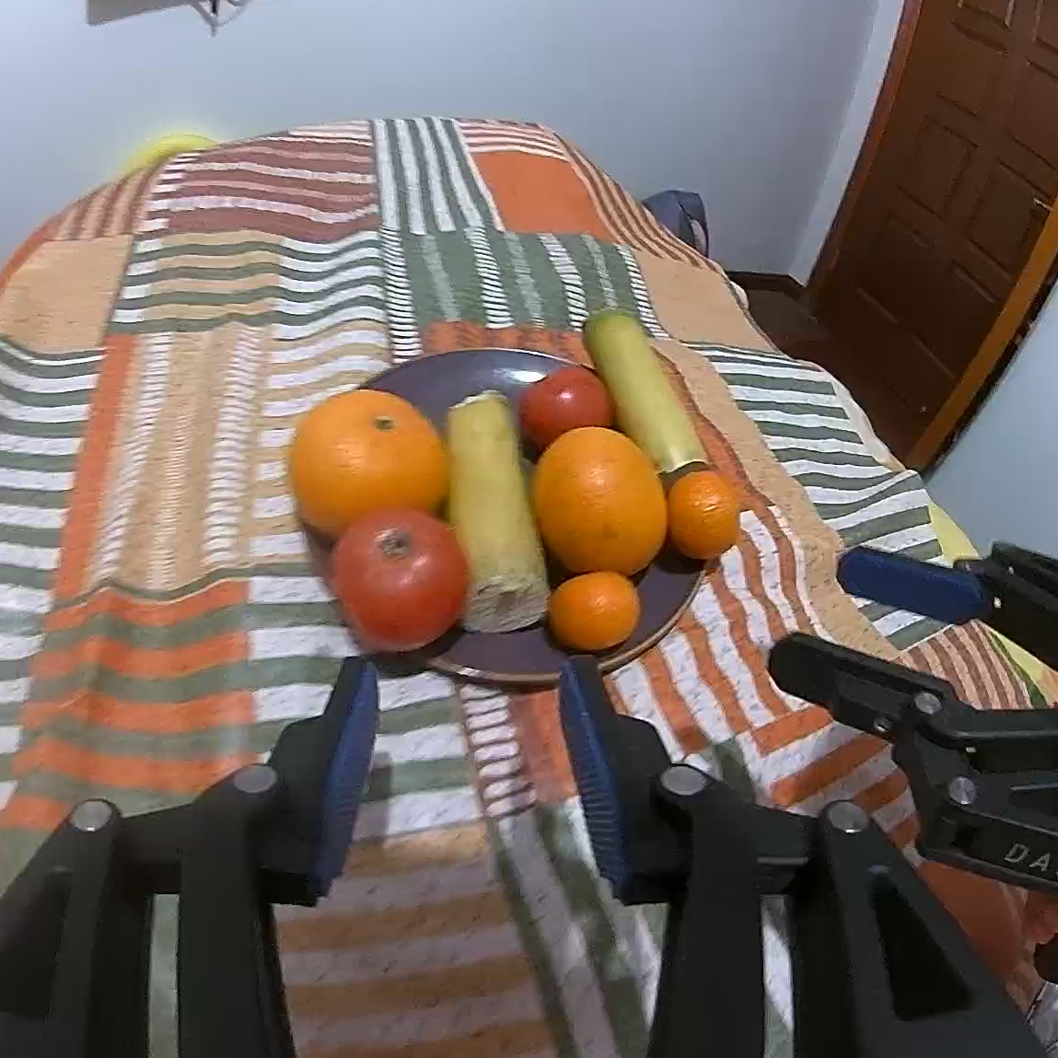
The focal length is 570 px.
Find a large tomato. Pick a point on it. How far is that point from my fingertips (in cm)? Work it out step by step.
Where the fingertips would meet: pixel (471, 676), depth ~ 13.1 cm
Large tomato: pixel (401, 576), depth ~ 17.8 cm
Forward = object depth - fingertip depth = 17.8 - 13.1 = 4.7 cm
Right of the fingertips ~ -2.2 cm
Down from the fingertips ~ -2.0 cm
Straight-line distance = sqrt(forward**2 + right**2 + down**2) = sqrt(4.7**2 + (-2.2)**2 + (-2.0)**2) = 5.6 cm
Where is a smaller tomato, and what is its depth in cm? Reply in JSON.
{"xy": [564, 401], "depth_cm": 25.9}
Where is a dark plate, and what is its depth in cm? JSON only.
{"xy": [436, 381], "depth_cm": 29.8}
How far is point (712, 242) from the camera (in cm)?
160.5
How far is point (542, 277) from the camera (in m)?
0.393
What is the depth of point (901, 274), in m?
1.379
